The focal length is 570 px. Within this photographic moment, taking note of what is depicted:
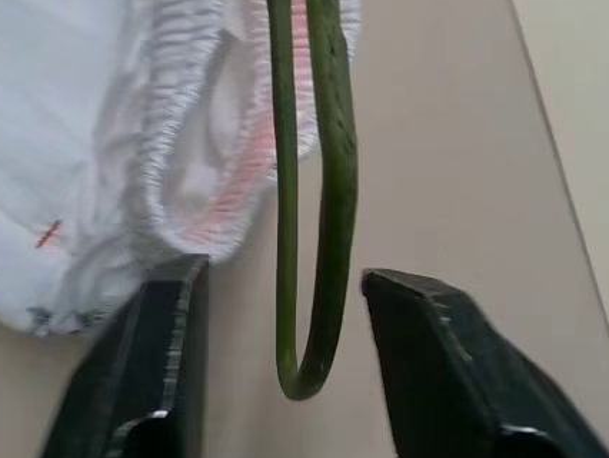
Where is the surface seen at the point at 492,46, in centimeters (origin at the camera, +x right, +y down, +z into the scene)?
(8.7, -8.5, 27.4)

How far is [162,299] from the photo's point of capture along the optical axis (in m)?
0.075

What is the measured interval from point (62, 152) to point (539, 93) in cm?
22.2

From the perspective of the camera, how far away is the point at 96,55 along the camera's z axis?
0.584ft

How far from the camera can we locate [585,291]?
275mm

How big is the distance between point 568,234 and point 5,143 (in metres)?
0.241

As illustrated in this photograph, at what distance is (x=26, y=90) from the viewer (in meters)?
0.170

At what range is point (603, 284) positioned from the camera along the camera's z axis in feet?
0.925

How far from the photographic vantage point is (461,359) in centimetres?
7.0

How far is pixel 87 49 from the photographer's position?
7.00 inches

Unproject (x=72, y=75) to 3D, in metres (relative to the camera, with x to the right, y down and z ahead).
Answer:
(-0.075, -0.050, 0.176)

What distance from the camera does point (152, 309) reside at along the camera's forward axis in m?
0.073

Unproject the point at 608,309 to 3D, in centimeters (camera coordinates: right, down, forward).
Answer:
(14.4, 3.9, 28.1)

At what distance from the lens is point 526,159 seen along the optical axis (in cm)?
26.8
